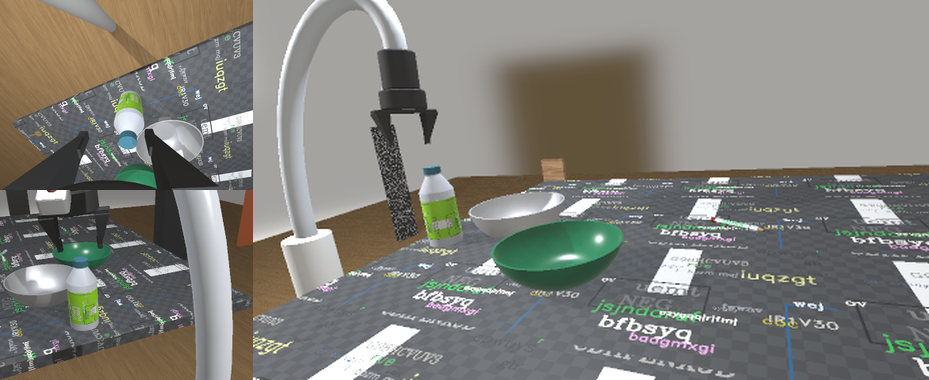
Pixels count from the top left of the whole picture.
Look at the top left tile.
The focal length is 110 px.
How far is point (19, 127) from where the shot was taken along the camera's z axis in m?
0.381

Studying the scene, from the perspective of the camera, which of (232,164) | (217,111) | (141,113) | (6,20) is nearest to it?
(141,113)

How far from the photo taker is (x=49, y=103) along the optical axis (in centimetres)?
130.3

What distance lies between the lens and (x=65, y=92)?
1227mm

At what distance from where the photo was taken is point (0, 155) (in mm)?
1794

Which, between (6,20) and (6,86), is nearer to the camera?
(6,20)

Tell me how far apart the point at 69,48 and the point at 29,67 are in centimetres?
49.9

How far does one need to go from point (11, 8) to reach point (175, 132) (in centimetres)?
150.2

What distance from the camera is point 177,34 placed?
3.034 ft

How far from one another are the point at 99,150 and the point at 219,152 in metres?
0.419

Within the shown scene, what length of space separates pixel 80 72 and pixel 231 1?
4.457 ft

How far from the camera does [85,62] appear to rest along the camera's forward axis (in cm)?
107.2

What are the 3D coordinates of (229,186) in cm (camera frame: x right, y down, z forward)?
(42.5, 37.7, 45.6)

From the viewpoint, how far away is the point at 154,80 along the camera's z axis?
11.10 inches

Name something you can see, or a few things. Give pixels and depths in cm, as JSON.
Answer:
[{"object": "bottle", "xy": [129, 119], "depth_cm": 19.8}, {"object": "key", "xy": [37, 133], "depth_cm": 38.5}, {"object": "bowl", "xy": [172, 136], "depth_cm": 35.3}]

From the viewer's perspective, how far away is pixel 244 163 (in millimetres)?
393

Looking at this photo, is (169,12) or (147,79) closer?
(147,79)

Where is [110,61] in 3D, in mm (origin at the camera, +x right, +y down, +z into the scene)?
(-153, -323, 1051)
